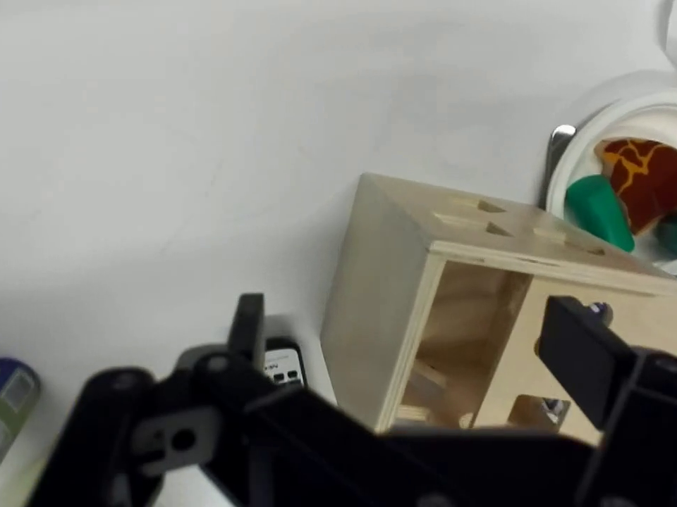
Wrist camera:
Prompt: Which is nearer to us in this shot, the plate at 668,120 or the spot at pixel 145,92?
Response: The plate at 668,120 and the spot at pixel 145,92 differ in depth, and the closer of them is the spot at pixel 145,92.

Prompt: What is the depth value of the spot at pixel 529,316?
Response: The camera's distance to the spot at pixel 529,316 comes out to 294 mm.

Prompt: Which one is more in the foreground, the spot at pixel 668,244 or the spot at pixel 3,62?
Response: Of the spot at pixel 668,244 and the spot at pixel 3,62, the camera is closer to the spot at pixel 3,62.

